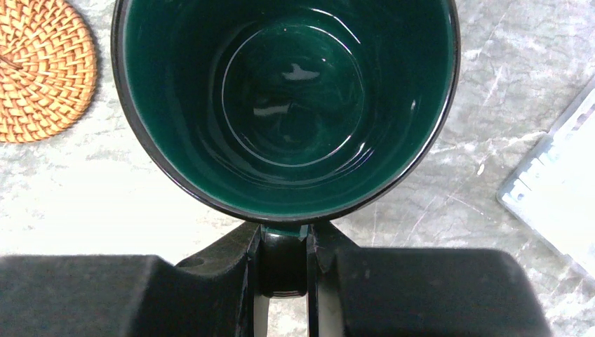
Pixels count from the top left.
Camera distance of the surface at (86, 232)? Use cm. It's roughly 19.9 cm from the lens.
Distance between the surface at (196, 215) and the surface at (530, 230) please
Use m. 0.255 m or so.
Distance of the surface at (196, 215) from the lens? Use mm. It's 206 mm away.
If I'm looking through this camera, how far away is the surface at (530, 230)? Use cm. About 23.9 cm.
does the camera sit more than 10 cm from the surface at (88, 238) Yes
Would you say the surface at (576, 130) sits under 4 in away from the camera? No
